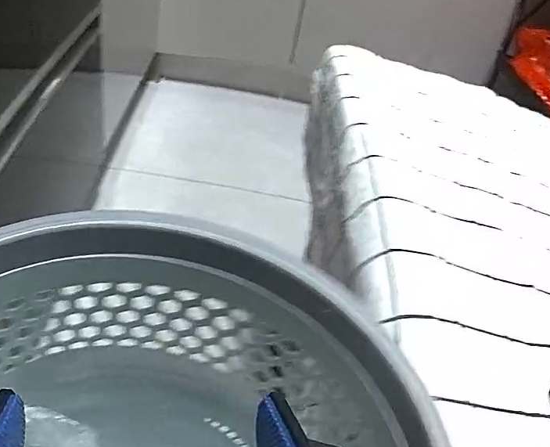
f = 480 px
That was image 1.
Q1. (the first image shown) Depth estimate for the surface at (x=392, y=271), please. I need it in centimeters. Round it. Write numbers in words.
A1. twenty-seven centimetres

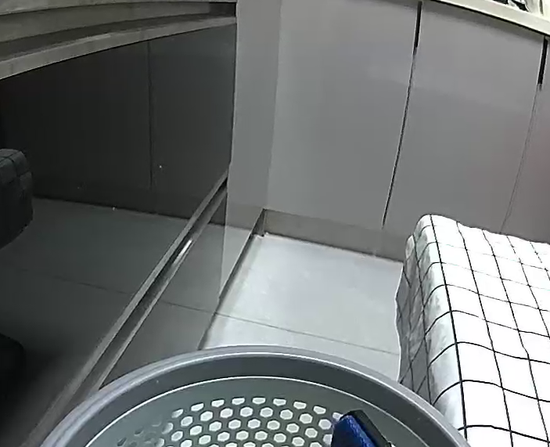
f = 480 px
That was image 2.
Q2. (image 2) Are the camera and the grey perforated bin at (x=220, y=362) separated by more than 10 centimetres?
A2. yes

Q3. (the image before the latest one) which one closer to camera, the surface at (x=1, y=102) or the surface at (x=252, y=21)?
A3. the surface at (x=1, y=102)

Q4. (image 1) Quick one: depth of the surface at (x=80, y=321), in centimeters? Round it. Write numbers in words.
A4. twenty-four centimetres

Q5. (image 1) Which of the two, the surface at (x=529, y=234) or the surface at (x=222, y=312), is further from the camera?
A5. the surface at (x=529, y=234)

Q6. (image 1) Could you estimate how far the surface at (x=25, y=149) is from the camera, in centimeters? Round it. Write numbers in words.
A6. forty-five centimetres

